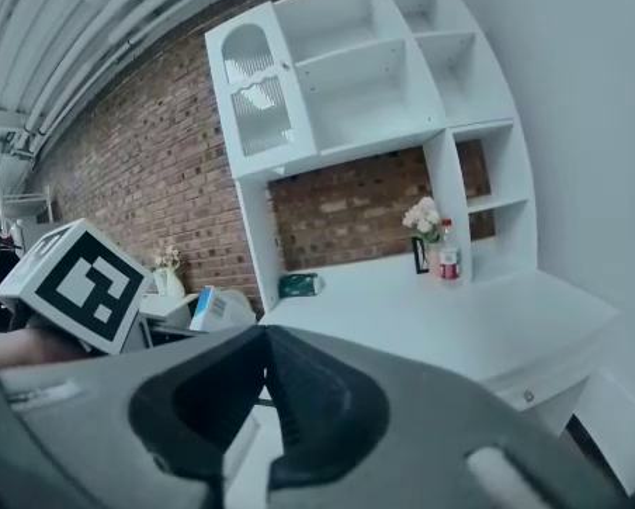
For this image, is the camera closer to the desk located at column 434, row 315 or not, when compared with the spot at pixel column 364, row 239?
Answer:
yes
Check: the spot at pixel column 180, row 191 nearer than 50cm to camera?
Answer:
no
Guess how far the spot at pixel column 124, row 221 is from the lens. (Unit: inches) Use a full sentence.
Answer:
The spot at pixel column 124, row 221 appears at a camera distance of 45.5in.
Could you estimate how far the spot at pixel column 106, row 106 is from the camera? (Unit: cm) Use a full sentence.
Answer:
Measured from the camera, the spot at pixel column 106, row 106 is 90.5cm away.
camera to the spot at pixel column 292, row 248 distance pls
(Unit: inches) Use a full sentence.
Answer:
Along the camera's viewing axis, the spot at pixel column 292, row 248 is 42.0in out.
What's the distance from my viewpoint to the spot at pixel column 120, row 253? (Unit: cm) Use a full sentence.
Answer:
The spot at pixel column 120, row 253 lies at roughly 10.6cm from the camera.
